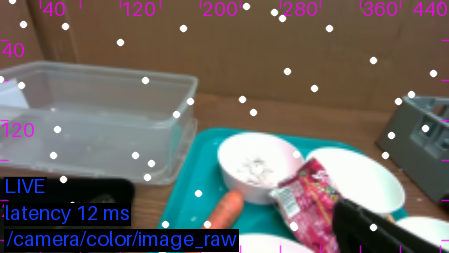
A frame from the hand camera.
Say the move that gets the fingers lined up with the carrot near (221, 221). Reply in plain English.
Approximately 0.4cm to the left and 13.1cm down.
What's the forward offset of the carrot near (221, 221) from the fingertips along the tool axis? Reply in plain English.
The carrot near (221, 221): 10.8cm.
